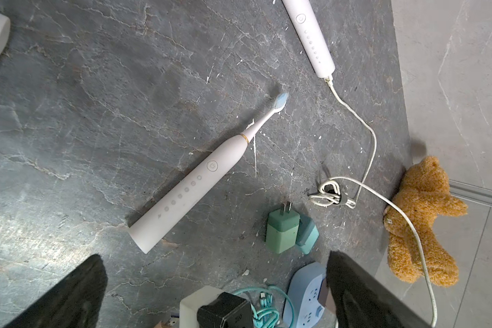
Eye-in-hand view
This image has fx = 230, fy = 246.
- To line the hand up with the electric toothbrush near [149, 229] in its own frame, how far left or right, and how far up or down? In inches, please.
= 2.2 left and 2.3 down
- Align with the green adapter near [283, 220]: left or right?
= right
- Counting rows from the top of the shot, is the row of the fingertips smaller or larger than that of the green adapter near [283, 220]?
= larger
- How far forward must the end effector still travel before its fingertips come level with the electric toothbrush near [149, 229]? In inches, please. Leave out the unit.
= 2.9
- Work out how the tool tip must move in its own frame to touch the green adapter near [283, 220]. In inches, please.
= 3.4 right, 5.3 down and 6.3 forward
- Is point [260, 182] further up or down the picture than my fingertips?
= up
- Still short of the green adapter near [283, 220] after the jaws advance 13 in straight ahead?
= nope
